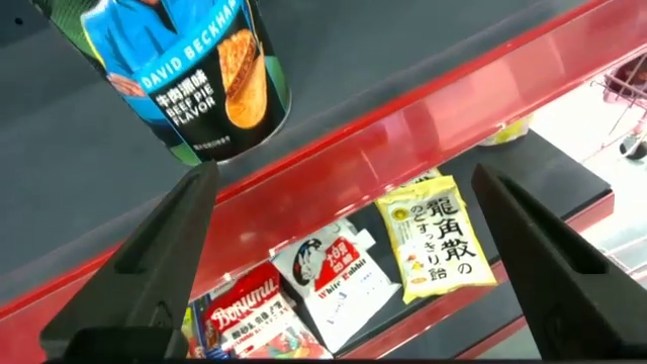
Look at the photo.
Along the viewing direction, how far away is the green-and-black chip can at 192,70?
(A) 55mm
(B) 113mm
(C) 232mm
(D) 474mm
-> (B) 113mm
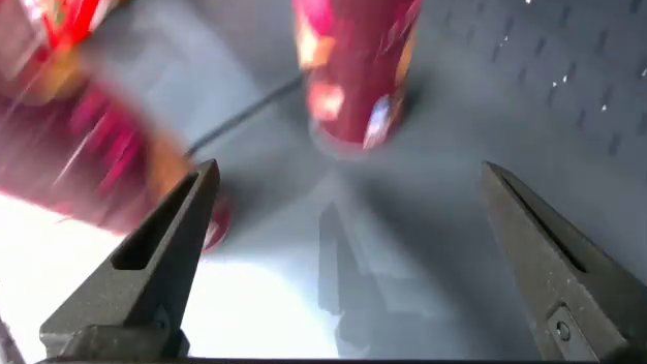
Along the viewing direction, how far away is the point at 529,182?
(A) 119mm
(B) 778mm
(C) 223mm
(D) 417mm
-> (C) 223mm
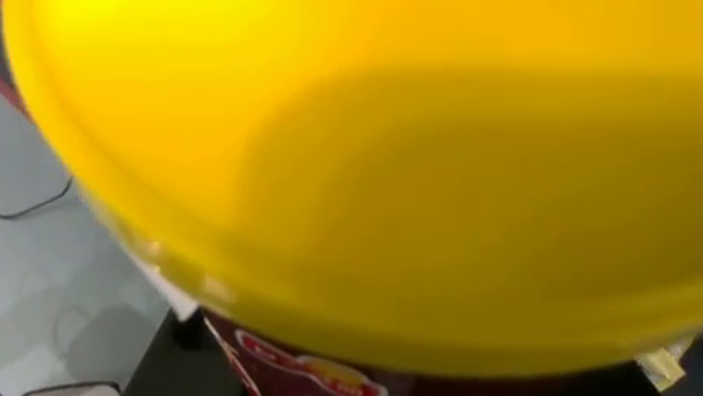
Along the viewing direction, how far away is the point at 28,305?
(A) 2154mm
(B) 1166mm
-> (B) 1166mm
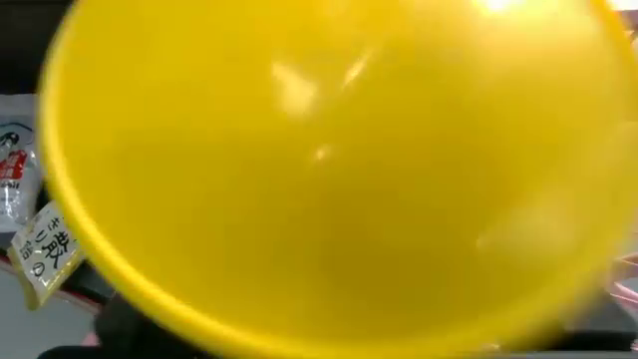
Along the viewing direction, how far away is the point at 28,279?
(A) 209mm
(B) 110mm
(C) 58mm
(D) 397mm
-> (D) 397mm
